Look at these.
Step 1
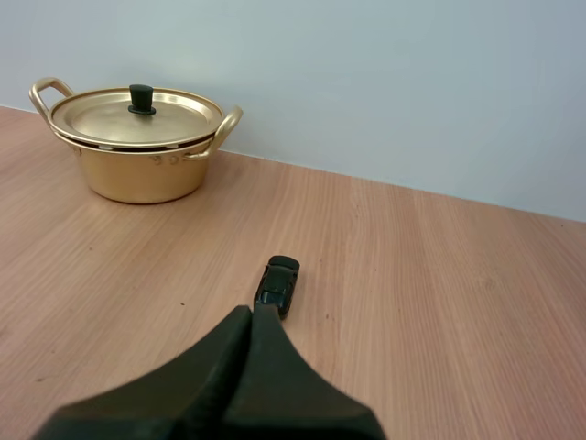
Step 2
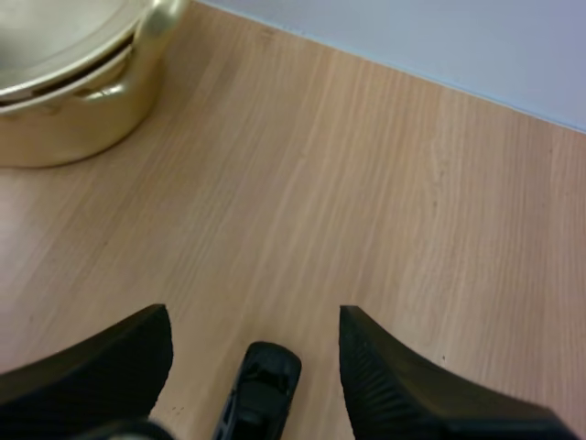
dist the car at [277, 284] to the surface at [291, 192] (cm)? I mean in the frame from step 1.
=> 17.4 cm
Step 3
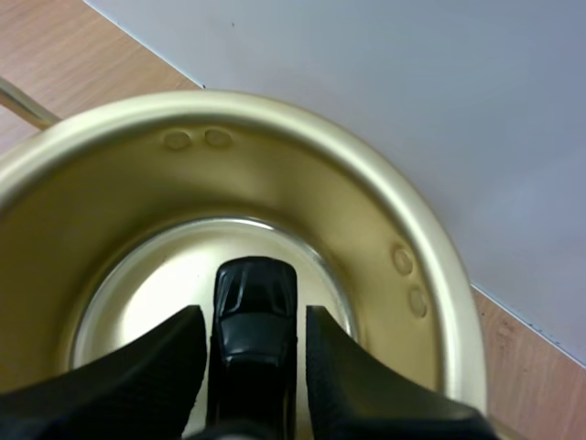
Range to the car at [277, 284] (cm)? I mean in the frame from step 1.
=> 27.5 cm
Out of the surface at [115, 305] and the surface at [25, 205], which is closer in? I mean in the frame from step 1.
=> the surface at [115, 305]
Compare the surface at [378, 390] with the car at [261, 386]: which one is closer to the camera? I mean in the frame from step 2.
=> the surface at [378, 390]
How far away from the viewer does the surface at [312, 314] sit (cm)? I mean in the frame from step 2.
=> 18.5 cm
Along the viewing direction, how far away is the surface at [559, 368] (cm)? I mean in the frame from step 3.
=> 16.7 cm
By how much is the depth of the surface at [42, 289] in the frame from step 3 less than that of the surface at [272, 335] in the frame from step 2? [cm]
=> 4.7 cm
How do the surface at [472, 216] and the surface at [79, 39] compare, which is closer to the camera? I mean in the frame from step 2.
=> the surface at [79, 39]
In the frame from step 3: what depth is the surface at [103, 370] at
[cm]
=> 7.2 cm
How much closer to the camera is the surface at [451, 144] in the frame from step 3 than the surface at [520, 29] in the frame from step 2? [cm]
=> 7.8 cm
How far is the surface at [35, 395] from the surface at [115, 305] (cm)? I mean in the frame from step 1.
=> 7.2 cm
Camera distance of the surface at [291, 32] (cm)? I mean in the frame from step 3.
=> 13.5 cm
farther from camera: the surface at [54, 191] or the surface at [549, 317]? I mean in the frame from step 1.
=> the surface at [54, 191]
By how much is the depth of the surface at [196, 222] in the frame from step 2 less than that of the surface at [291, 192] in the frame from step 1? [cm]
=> 23.1 cm
